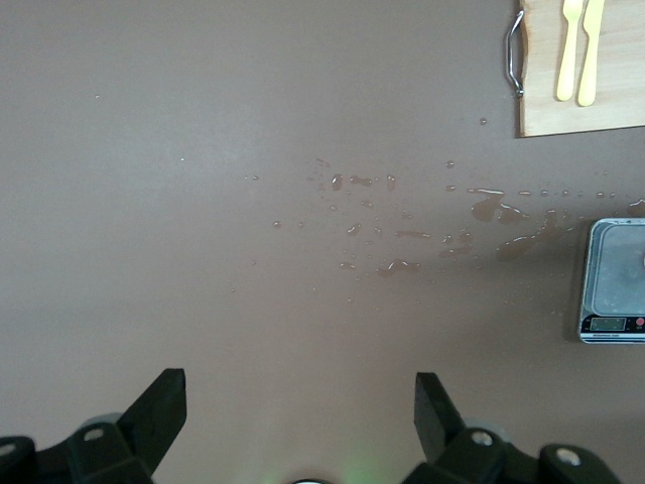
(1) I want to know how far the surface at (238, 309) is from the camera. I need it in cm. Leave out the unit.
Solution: 65.1
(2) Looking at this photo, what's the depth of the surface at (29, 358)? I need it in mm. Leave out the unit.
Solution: 675
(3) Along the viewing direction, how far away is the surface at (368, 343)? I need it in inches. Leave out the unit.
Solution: 25.9
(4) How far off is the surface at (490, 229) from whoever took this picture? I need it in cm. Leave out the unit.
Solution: 61.7
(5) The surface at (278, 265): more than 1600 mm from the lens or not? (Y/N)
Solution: N.
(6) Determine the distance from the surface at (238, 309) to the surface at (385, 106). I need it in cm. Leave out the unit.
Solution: 39.8
